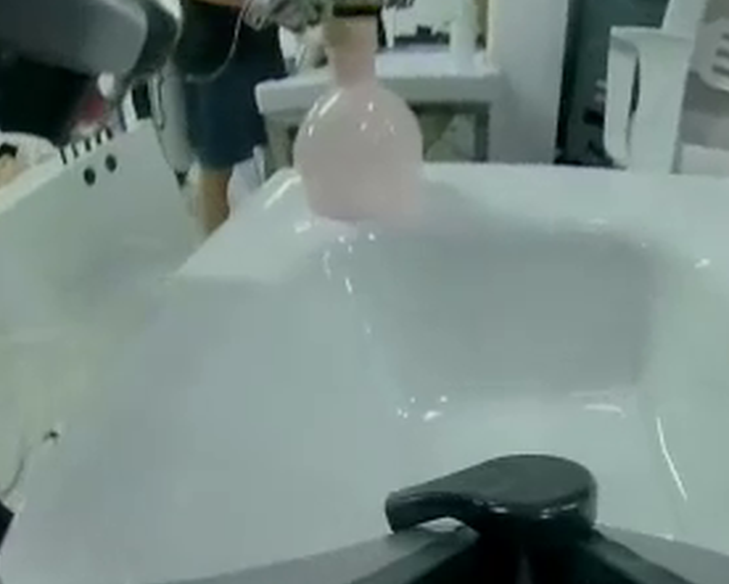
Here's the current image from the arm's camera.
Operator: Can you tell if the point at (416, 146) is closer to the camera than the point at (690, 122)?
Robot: Yes.
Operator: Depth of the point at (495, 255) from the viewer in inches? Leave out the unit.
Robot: 9.5
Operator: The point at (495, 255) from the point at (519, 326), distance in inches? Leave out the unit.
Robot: 2.0
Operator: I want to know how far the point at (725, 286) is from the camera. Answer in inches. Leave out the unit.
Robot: 6.2
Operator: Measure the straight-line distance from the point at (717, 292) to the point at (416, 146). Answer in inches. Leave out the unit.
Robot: 7.9
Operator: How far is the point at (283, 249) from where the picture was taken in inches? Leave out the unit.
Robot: 9.2
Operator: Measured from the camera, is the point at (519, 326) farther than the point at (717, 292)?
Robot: Yes.
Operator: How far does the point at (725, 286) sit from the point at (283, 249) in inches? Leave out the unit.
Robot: 9.8
